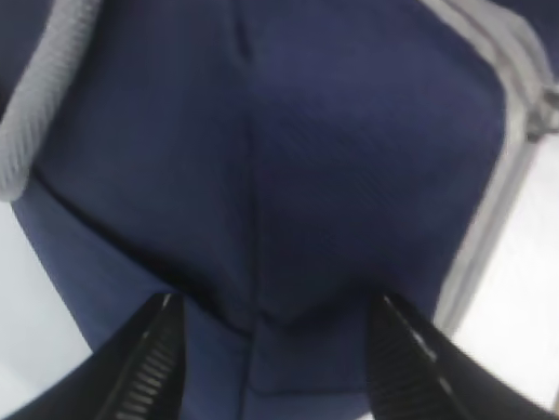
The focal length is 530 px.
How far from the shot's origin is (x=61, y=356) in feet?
0.89

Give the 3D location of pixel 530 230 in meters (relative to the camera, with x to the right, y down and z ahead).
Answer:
(0.162, 0.013, 0.351)

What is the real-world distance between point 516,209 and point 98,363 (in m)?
0.33

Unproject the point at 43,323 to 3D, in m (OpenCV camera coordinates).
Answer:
(-0.121, 0.058, 0.275)

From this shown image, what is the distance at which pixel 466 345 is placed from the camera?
1.015 feet

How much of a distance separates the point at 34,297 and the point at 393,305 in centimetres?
23.1

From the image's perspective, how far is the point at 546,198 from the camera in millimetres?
364

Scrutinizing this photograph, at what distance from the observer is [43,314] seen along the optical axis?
0.908 feet

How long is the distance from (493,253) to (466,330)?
0.06 metres

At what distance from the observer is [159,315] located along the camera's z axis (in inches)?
4.02

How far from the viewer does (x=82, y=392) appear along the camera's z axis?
0.08 m

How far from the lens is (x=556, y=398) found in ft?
1.00

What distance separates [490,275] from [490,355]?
4.9 centimetres

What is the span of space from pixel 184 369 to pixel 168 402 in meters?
0.01

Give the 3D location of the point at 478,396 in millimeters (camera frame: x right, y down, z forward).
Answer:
(28, 26, 78)

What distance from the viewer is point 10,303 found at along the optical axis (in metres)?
0.28

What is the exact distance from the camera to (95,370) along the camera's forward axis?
0.08 m
